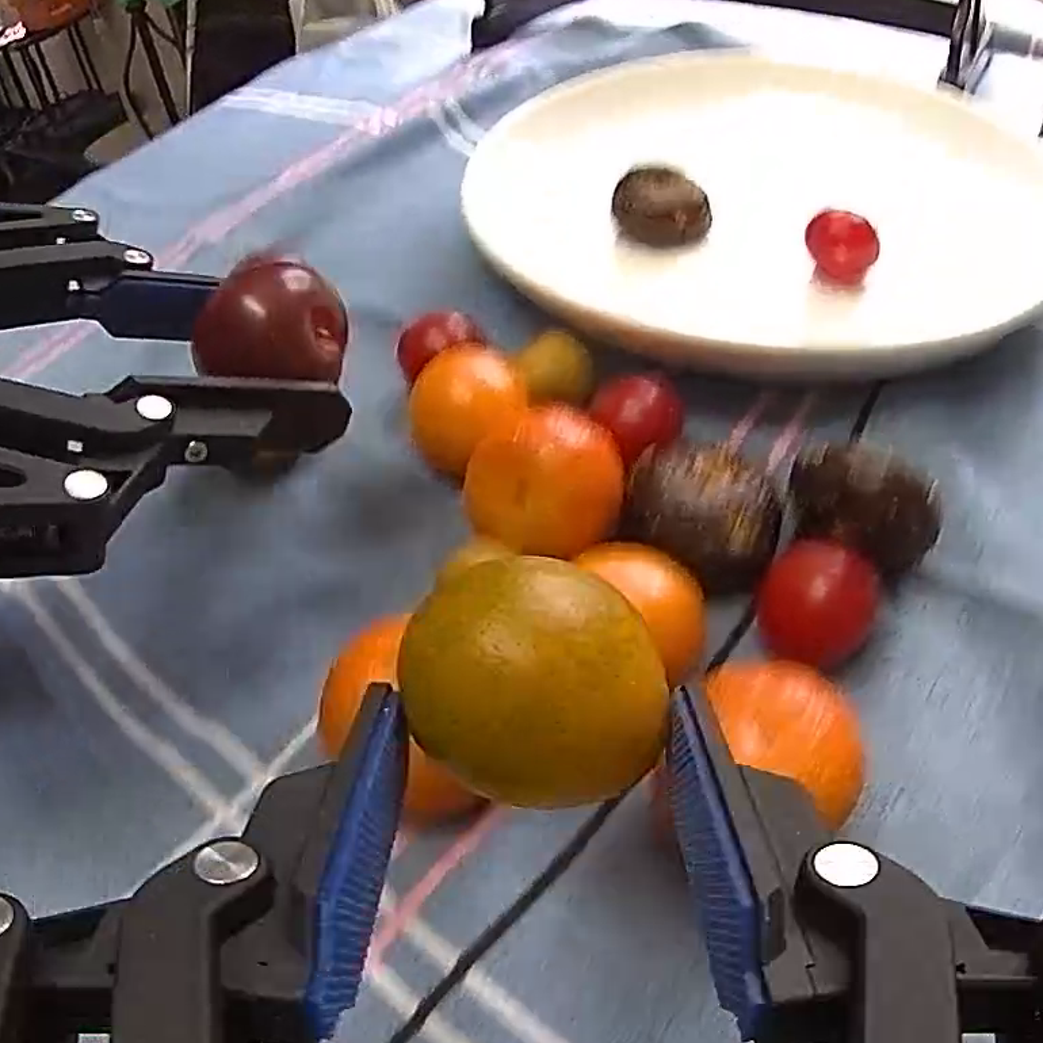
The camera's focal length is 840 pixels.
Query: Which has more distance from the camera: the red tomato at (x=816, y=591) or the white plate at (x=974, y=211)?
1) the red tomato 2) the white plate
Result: 2)
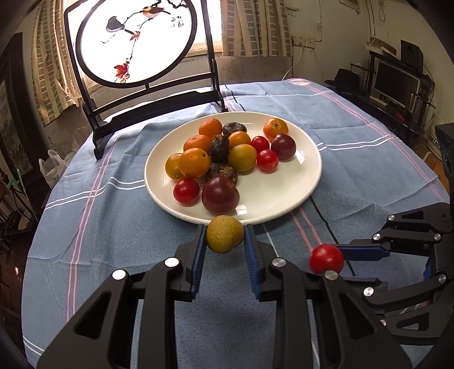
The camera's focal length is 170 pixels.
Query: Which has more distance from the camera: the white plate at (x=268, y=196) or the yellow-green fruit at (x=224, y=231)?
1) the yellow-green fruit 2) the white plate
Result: 2)
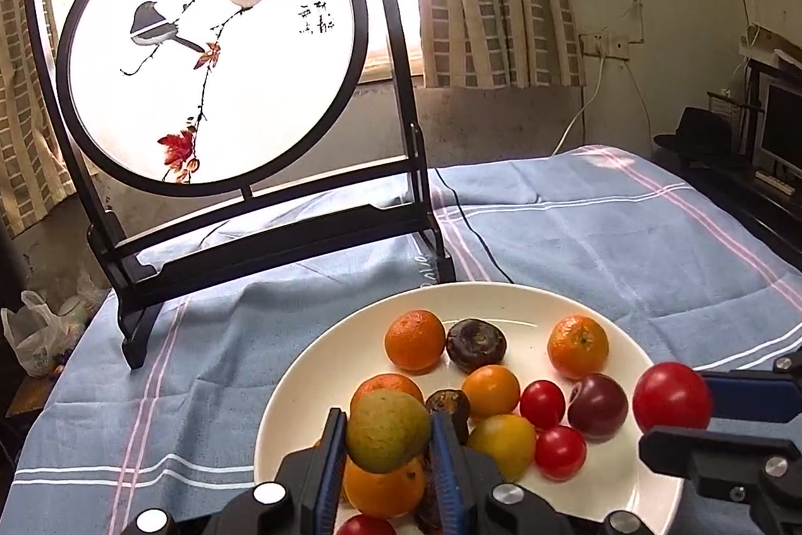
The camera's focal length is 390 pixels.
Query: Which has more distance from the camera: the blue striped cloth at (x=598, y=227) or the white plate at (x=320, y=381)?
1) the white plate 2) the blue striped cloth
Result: 2)
